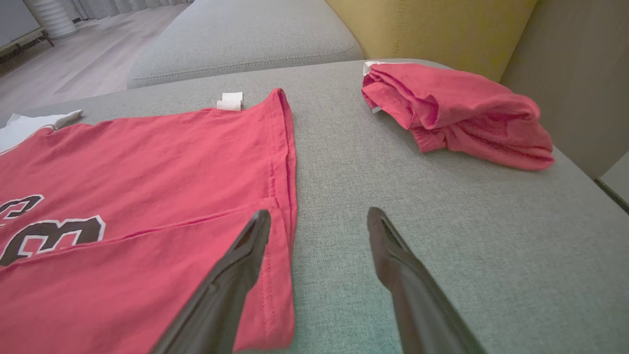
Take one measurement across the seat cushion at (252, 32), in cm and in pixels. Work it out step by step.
Physical span ≈ 47.7 cm
Endpoints: (150, 45), (341, 21)
Span in the image = √((341 − 150)² + (45 − 21)²) = 193 px
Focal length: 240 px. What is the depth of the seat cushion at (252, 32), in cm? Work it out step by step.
Depth = focal length × physical span ÷ span in the image = 240 × 47.7 ÷ 193 = 59.3 cm
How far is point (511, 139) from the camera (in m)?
0.199
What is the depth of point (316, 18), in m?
0.615
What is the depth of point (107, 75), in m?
1.418
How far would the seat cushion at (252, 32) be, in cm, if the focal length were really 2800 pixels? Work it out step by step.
Depth = focal length × physical span ÷ span in the image = 2800 × 47.7 ÷ 193 = 692.0 cm
